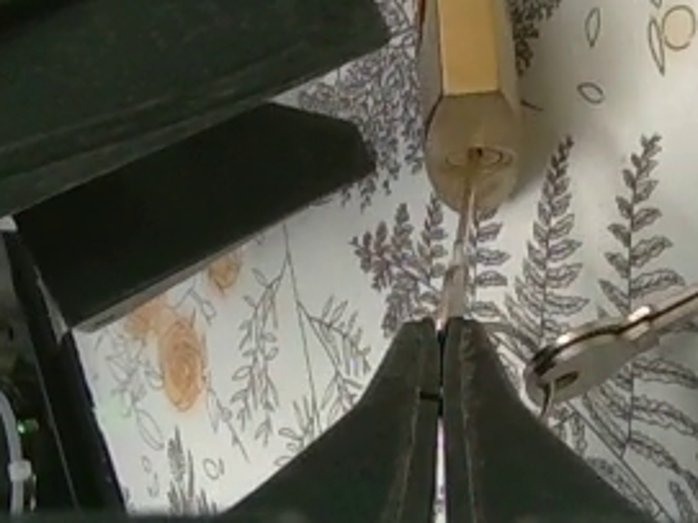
Input: Distance of the point at (284, 150) from the lens? A rough figure will do.
Output: 23cm
Input: Distance of the point at (652, 186) from the lens? A rough figure will do.
Output: 17cm
Input: Distance of the point at (160, 137) from the lens? A rough figure will do.
Output: 14cm
Input: Distance of the point at (622, 70) from the lens? A rough figure will do.
Output: 18cm
Input: Distance of the point at (688, 457) from the lens? A rough figure will do.
Output: 16cm
Input: Distance of the point at (673, 287) from the lens? A rough figure will do.
Output: 17cm
